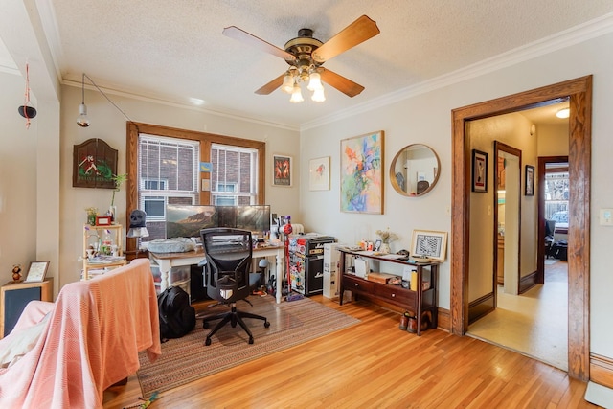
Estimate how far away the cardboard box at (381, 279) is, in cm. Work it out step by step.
Endpoints: (367, 277), (395, 275)
True size ≈ 32.1 cm
Size in the image = √((395 - 367)² + (277 - 275)²) = 28 px
Focal length ≈ 280 px
Depth = focal length × true size / size in the image = 280 × 32.1 / 28 = 321.0 cm
